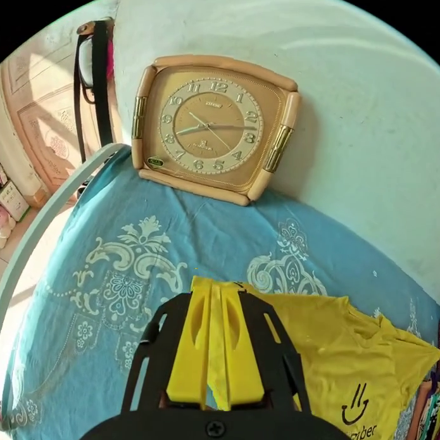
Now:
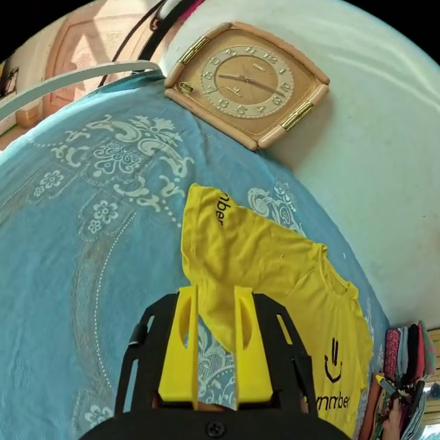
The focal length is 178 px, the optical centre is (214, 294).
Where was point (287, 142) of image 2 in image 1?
[280, 175]
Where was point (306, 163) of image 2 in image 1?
[310, 185]
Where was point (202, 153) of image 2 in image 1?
[192, 248]
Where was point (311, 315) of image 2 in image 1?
[327, 371]
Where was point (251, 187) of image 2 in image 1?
[250, 259]
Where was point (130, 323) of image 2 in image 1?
hidden
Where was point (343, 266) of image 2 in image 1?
[373, 289]
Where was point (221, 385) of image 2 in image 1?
out of view
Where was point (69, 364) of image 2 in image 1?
out of view
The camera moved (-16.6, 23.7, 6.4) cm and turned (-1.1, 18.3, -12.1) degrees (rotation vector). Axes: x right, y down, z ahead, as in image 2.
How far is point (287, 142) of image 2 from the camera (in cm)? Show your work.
In image 1: (280, 175)
Lens distortion: too large to triangulate
Estimated depth ≈ 62.0 cm
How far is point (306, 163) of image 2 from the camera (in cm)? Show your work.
In image 1: (310, 185)
Lens distortion: too large to triangulate
Estimated depth ≈ 67.5 cm
